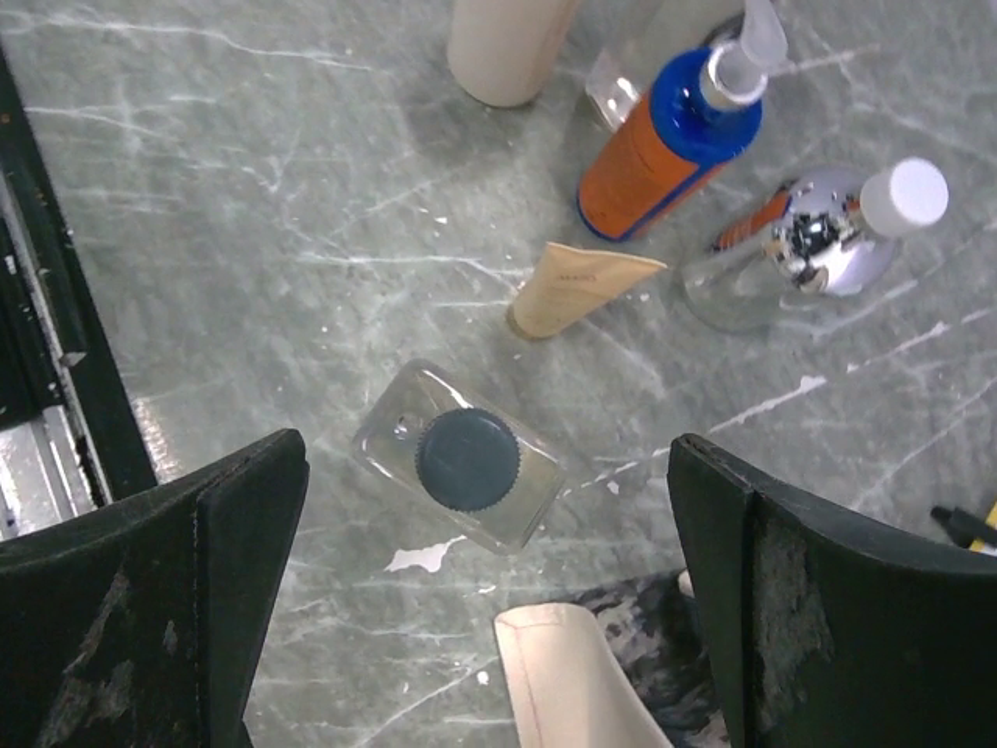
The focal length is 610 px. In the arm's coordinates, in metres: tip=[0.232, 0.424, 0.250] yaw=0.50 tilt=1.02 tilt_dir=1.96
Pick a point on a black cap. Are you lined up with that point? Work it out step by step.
Black cap: pixel (469, 451)
Going straight down, the gripper lands at: (473, 441)
Gap right in the image ≈ -0.001 m
Gap up in the image ≈ -0.003 m
Image right, in the arm's axes = (cos(yaw), sin(yaw)) = (cos(0.50), sin(0.50)) = (0.878, 0.479)
Image up, in the arm's axes = (-sin(yaw), cos(yaw)) = (-0.479, 0.878)
Move = gap right * image right + gap up * image up = -0.001 * (0.878, 0.479) + (-0.003) * (-0.479, 0.878) = (0.001, -0.003) m
Target = tip + move = (0.232, 0.424) + (0.001, -0.003) = (0.233, 0.421) m
Distance to move = sqrt(0.001^2 + (-0.003)^2) = 0.003 m
Lined up (within 0.02 m)? 0.003 < 0.02, so yes
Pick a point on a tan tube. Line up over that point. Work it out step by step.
Tan tube: pixel (572, 281)
Going straight down, the gripper lands at: (473, 441)
Gap right in the image ≈ 0.053 m
Gap up in the image ≈ 0.076 m
Image right, in the arm's axes = (cos(yaw), sin(yaw)) = (cos(0.50), sin(0.50)) = (0.878, 0.479)
Image up, in the arm's axes = (-sin(yaw), cos(yaw)) = (-0.479, 0.878)
Move = gap right * image right + gap up * image up = 0.053 * (0.878, 0.479) + 0.076 * (-0.479, 0.878) = (0.010, 0.092) m
Target = tip + move = (0.232, 0.424) + (0.010, 0.092) = (0.242, 0.516) m
Distance to move = sqrt(0.010^2 + 0.092^2) = 0.093 m
Lined up before moving (within 0.02 m)? 0.093 >= 0.02, so no
